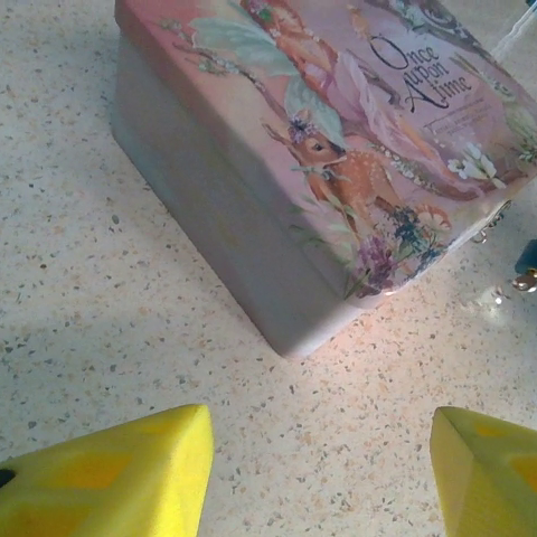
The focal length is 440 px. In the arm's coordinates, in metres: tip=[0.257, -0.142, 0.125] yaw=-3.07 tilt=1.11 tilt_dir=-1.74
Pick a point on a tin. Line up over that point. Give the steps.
Tin: at (327, 144)
Going straight down, the gripper lands at: (202, 487)
Offset right in the picture ≈ 0.014 m
Offset up in the picture ≈ 0.124 m
Picture right, in the arm's axes = (cos(yaw), sin(yaw)) = (cos(-3.07), sin(-3.07)) = (-0.997, -0.072)
Picture up, in the arm's axes = (-sin(yaw), cos(yaw)) = (0.072, -0.997)
Move = offset right × picture right + offset up × picture up = 0.014 × (-0.997, -0.072) + 0.124 × (0.072, -0.997) = (-0.005, -0.125) m
Goal = tip + move = (0.257, -0.142) + (-0.005, -0.125) = (0.252, -0.267) m
Distance to move = √((-0.005)² + (-0.125)²) = 0.125 m
Lined up to begin with (within 0.02 m)? 0.125 ≥ 0.02, so no
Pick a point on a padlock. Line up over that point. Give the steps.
Padlock: at (531, 260)
Going straight down, the gripper lands at: (202, 487)
Offset right in the picture ≈ 0.171 m
Offset up in the picture ≈ 0.132 m
Picture right, in the arm's axes = (cos(yaw), sin(yaw)) = (cos(-3.07), sin(-3.07)) = (-0.997, -0.072)
Picture up, in the arm's axes = (-sin(yaw), cos(yaw)) = (0.072, -0.997)
Move = offset right × picture right + offset up × picture up = 0.171 × (-0.997, -0.072) + 0.132 × (0.072, -0.997) = (-0.161, -0.144) m
Goal = tip + move = (0.257, -0.142) + (-0.161, -0.144) = (0.096, -0.286) m
Distance to move = √((-0.161)² + (-0.144)²) = 0.216 m
Lined up to begin with (within 0.02 m)? 0.216 ≥ 0.02, so no
